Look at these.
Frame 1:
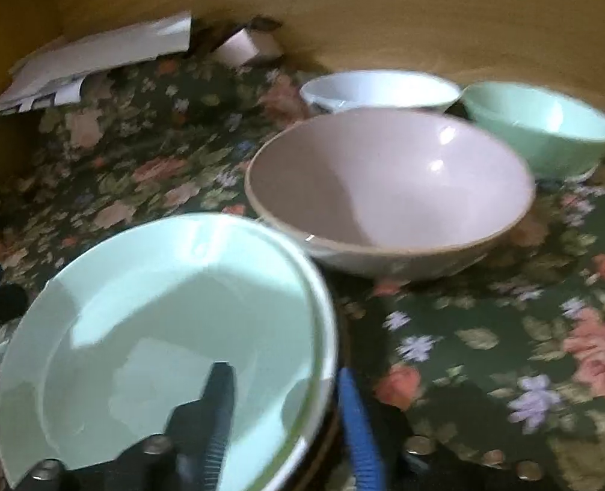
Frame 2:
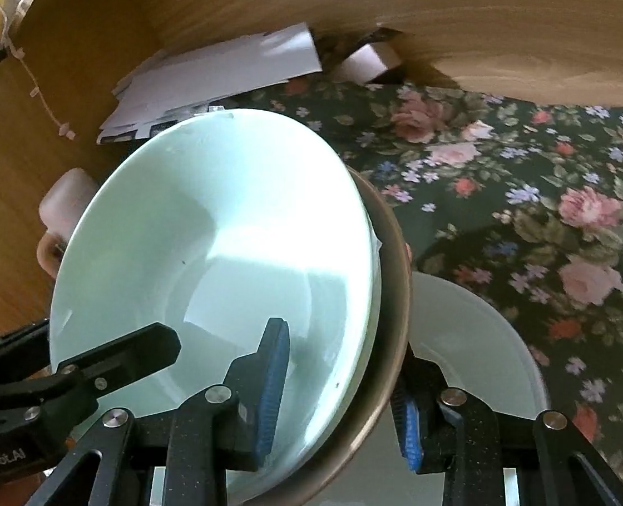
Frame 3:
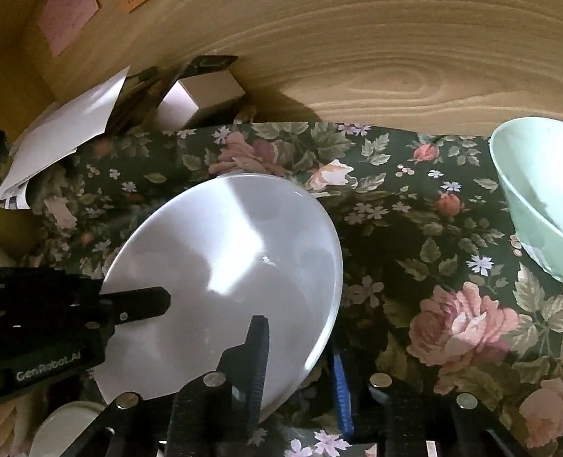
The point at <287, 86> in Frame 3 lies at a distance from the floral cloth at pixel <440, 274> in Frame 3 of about 0.20 m.
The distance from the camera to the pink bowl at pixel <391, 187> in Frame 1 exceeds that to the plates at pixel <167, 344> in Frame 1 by 0.09 m.
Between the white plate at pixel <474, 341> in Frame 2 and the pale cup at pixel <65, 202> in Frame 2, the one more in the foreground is the white plate.
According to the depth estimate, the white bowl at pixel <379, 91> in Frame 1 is 0.36 m from the camera.
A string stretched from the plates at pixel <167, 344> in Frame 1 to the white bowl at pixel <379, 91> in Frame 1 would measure 0.32 m.
